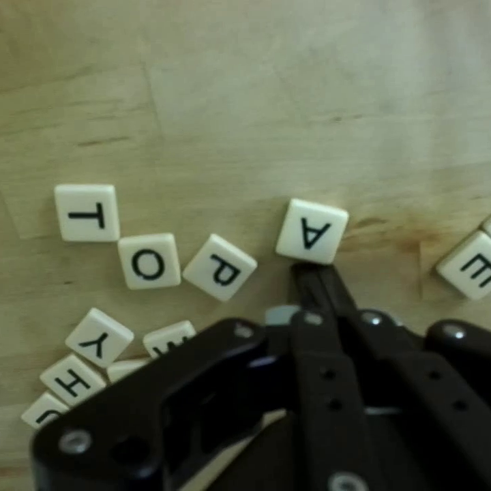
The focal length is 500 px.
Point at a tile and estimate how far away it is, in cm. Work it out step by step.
Pixel: (312, 230)
Endpoints: (282, 225), (341, 239)
Span in the image = √((341 − 282)² + (239 − 225)²) = 61 px
Actual span ≈ 2.0 cm
Depth = focal length × actual span / span in the image = 500 × 2.0 / 61 = 16.4 cm
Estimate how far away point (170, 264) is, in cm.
16.6
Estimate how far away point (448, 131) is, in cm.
14.7
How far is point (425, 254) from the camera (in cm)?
16.5
